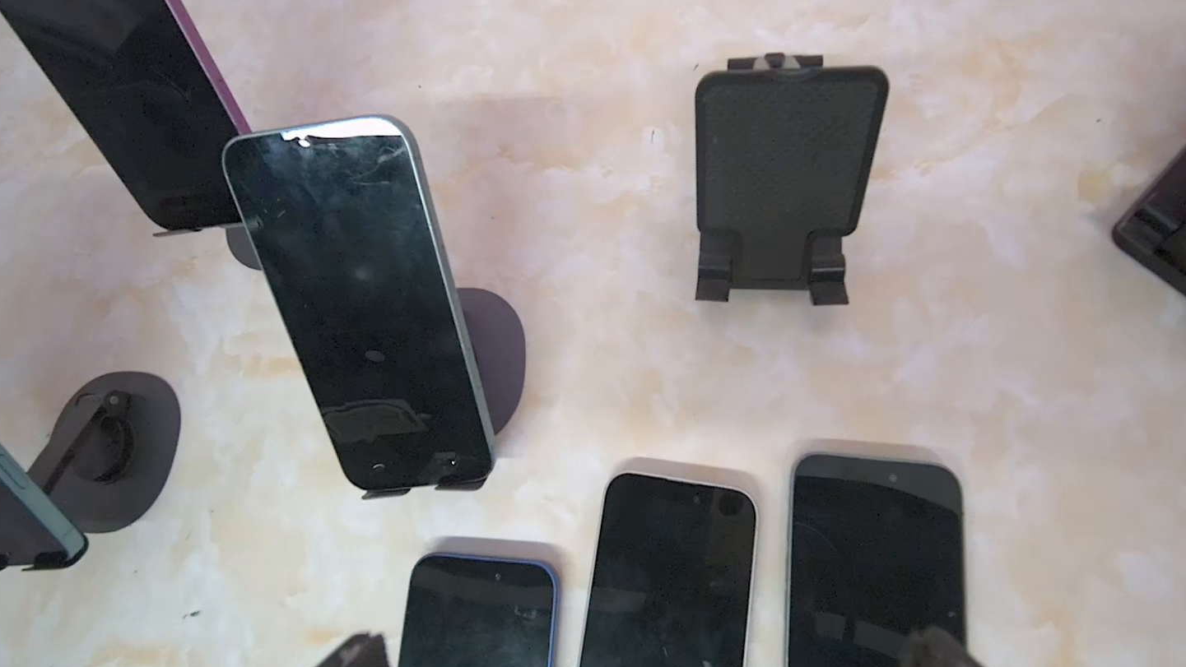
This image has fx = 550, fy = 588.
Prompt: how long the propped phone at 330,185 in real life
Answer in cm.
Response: 14.5 cm

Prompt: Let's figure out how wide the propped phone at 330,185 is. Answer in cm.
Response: 7.2 cm

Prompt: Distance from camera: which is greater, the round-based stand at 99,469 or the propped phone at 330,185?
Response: the round-based stand

